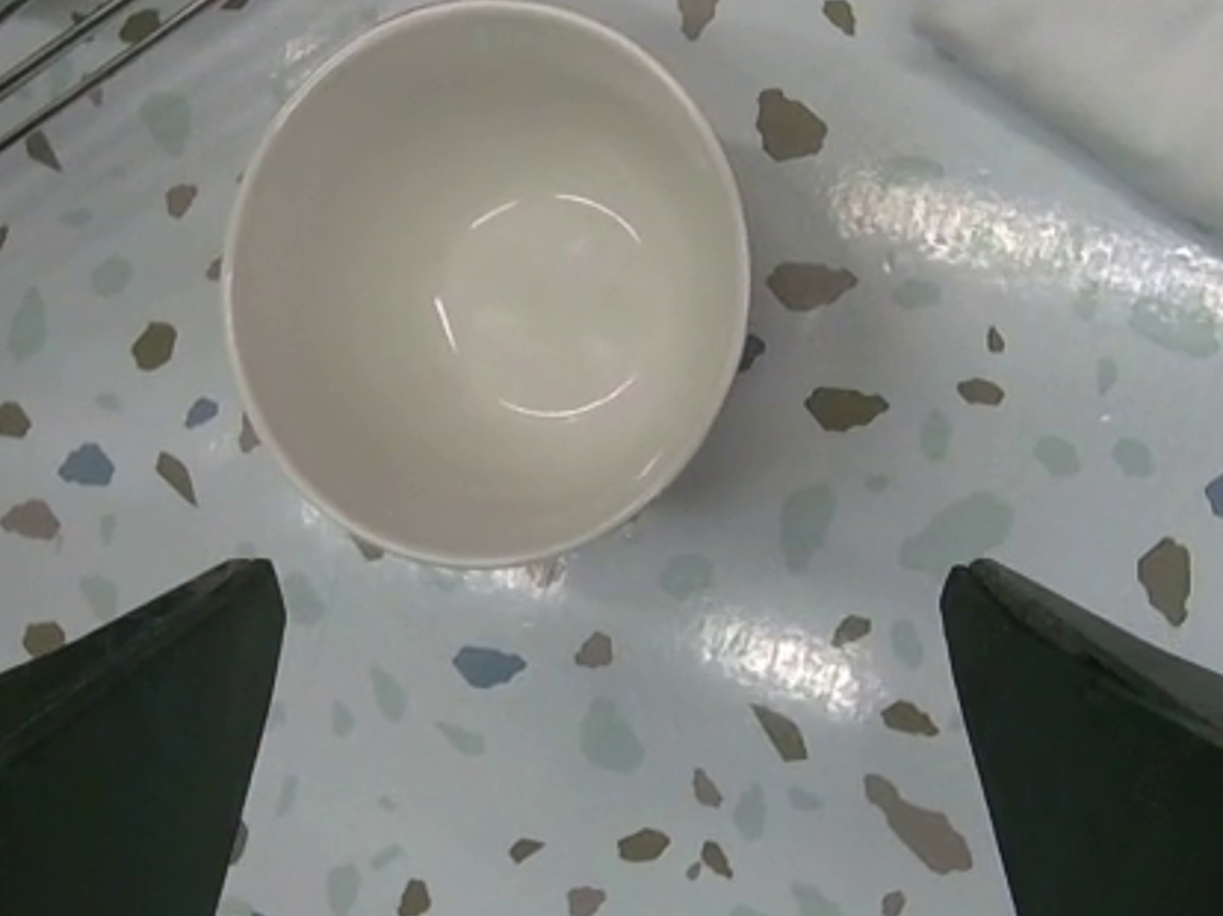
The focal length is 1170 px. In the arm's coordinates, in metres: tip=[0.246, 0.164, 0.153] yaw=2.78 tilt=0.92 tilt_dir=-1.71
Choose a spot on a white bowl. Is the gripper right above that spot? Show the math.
White bowl: pixel (491, 267)
Spot straight below the gripper: (776, 526)
Gap right in the picture ≈ -0.073 m
Gap up in the picture ≈ 0.066 m
Picture right, in the arm's axes = (cos(yaw), sin(yaw)) = (cos(2.78), sin(2.78)) = (-0.935, 0.354)
Picture up, in the arm's axes = (-sin(yaw), cos(yaw)) = (-0.354, -0.935)
Move = gap right · picture right + gap up · picture up = -0.073 · (-0.935, 0.354) + 0.066 · (-0.354, -0.935) = (0.045, -0.088) m
Target = tip + move = (0.246, 0.164) + (0.045, -0.088) = (0.291, 0.076) m
Distance to move = √(0.045² + (-0.088)²) = 0.099 m
Lined up (within 0.02 m)? 0.099 ≥ 0.02, so no
